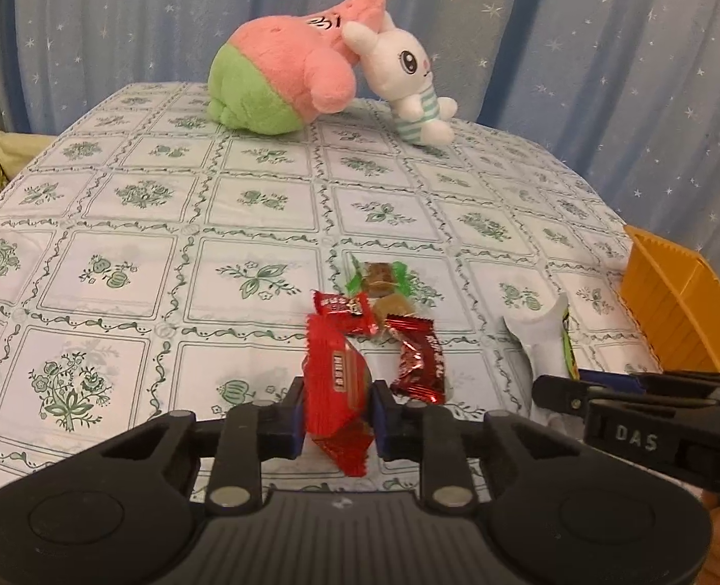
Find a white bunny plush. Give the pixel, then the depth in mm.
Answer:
(412, 83), 385 mm

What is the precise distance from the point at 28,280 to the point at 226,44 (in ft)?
1.00

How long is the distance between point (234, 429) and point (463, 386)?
15.7 cm

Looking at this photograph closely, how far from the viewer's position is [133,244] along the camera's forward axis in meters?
0.22

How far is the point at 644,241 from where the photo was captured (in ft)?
1.02

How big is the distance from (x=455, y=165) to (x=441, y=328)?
27.5 cm

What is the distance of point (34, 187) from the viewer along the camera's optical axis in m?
0.23

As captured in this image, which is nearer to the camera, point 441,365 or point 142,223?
point 441,365

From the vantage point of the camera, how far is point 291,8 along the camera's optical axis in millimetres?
590

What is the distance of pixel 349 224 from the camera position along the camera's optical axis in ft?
0.95

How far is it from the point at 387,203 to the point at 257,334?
0.18 m

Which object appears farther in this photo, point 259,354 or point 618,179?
point 618,179

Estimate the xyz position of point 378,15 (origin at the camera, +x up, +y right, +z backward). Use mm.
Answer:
(326, 26, -363)

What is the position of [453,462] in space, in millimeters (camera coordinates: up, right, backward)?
(-35, 20, -72)

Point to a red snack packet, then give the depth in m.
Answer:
[336,381], 0.127 m

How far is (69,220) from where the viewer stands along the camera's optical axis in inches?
8.66

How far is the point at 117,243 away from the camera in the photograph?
218 mm

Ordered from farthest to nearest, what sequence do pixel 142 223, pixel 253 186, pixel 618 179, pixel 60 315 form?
1. pixel 618 179
2. pixel 253 186
3. pixel 142 223
4. pixel 60 315

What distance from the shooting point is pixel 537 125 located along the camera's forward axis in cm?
68.5
